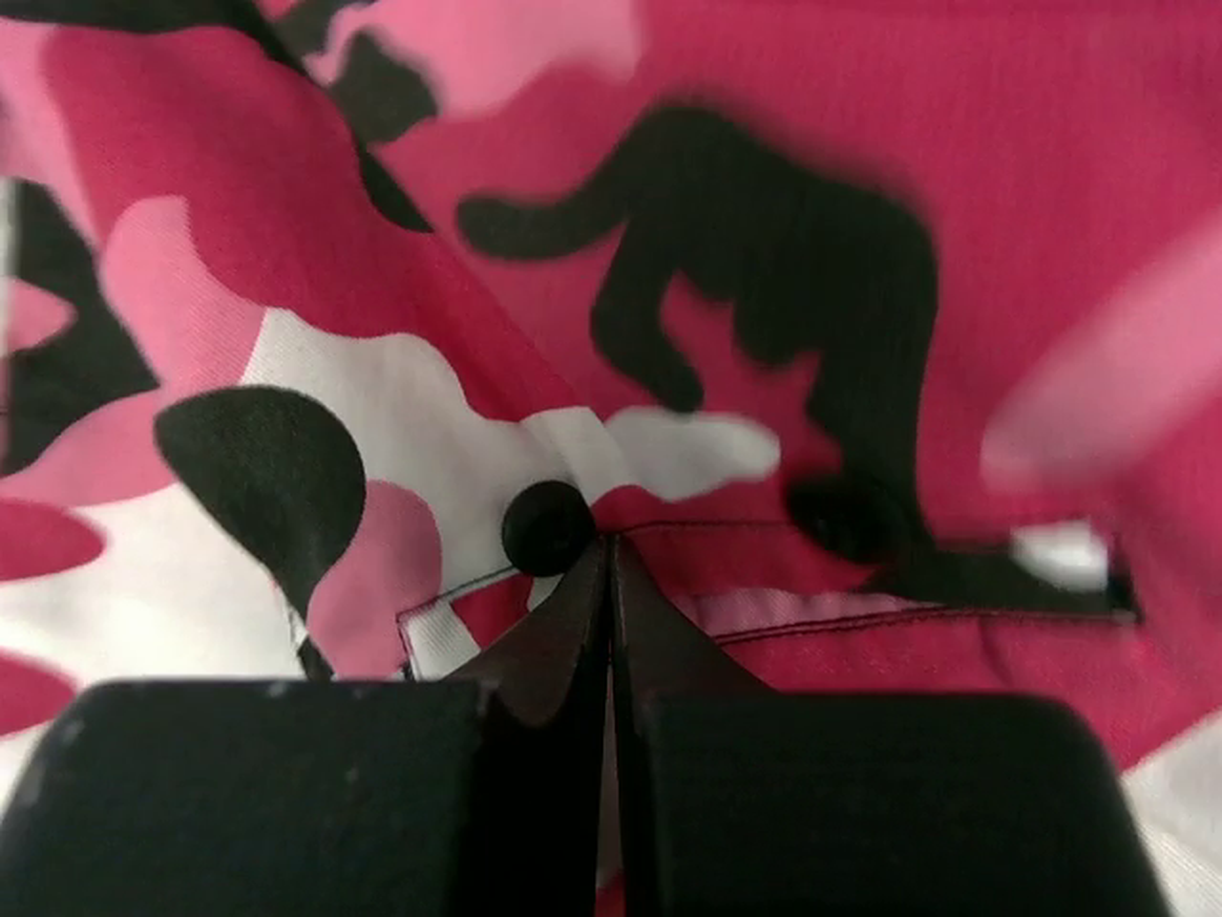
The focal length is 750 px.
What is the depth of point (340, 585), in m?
0.137
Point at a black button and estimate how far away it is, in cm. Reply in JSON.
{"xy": [550, 528], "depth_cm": 14.7}
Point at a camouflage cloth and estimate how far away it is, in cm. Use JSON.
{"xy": [764, 190], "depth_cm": 13.5}
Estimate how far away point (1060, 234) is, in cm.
12.9
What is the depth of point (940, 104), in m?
0.126
